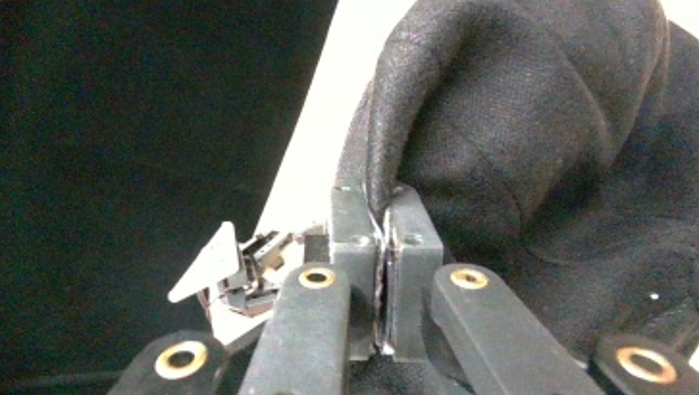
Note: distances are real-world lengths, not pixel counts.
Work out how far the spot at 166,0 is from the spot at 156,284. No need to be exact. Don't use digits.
three feet
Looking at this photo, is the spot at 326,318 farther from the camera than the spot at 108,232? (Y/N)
N
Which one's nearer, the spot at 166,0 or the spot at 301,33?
the spot at 166,0
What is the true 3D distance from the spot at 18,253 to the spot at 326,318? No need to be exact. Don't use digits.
four feet
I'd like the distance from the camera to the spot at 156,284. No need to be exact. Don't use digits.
four feet
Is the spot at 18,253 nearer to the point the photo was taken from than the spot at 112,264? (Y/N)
Y
